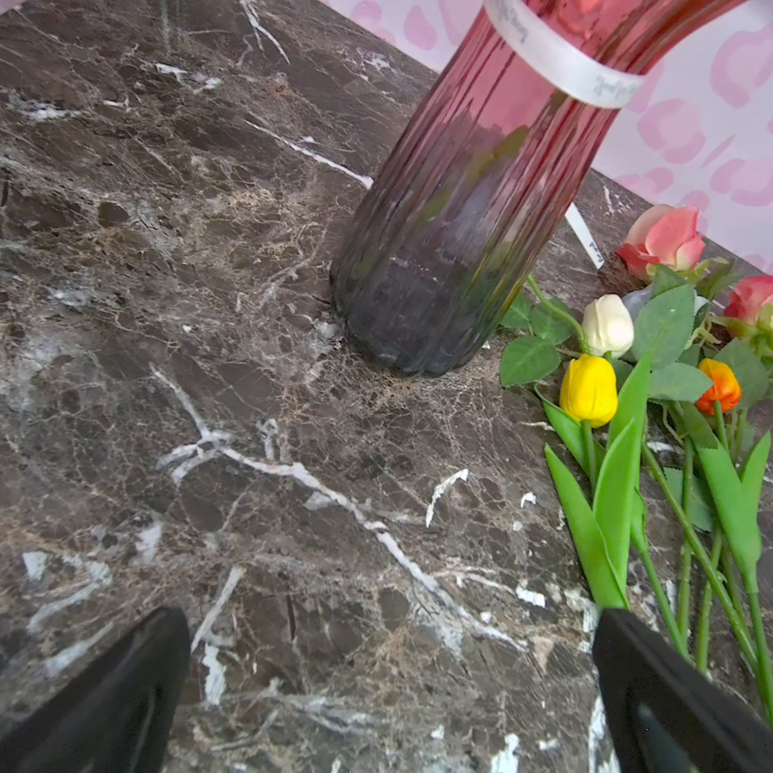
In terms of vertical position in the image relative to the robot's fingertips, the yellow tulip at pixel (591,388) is further up.
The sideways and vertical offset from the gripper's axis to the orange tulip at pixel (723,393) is 250 mm to the right and 63 mm down.
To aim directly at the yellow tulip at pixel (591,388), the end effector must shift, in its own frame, down.
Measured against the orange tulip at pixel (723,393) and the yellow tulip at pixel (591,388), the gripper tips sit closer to the yellow tulip.
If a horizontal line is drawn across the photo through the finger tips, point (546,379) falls above it.
